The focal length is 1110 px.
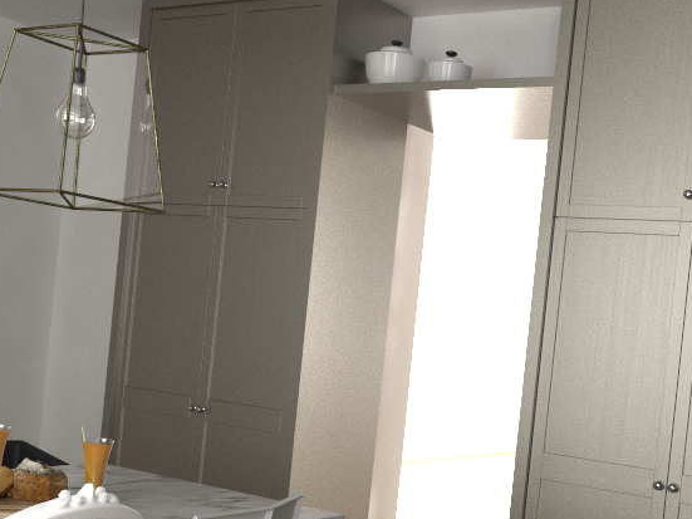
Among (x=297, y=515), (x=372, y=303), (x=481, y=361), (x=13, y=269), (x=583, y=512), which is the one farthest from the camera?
(x=481, y=361)

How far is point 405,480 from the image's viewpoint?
7.71 m

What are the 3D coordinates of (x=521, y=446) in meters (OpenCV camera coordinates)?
(0.60, 0.63, 3.71)

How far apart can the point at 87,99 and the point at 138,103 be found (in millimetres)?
119

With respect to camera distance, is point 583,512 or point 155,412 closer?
point 583,512

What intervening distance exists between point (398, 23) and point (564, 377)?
1789 millimetres

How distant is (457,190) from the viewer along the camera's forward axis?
933 cm

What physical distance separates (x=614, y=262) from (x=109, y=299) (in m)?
2.92

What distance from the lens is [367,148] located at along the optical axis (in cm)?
457

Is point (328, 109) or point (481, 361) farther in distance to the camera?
point (481, 361)

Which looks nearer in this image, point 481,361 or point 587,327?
point 587,327

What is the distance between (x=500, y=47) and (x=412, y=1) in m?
0.40

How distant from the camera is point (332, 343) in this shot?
4436 millimetres

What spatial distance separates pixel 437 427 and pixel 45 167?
4540 millimetres

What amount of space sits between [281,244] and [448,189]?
494cm

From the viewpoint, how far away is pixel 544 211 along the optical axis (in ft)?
12.3

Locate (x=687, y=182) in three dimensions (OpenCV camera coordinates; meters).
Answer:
(1.08, -0.24, 3.51)

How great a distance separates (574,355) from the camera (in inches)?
145

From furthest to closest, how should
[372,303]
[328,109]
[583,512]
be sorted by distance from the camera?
1. [372,303]
2. [328,109]
3. [583,512]

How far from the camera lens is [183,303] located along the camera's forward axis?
470cm

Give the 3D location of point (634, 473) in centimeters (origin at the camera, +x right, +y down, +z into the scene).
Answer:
(93, 68, 350)

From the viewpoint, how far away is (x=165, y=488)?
115 inches

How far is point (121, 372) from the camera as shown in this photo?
4.86 meters
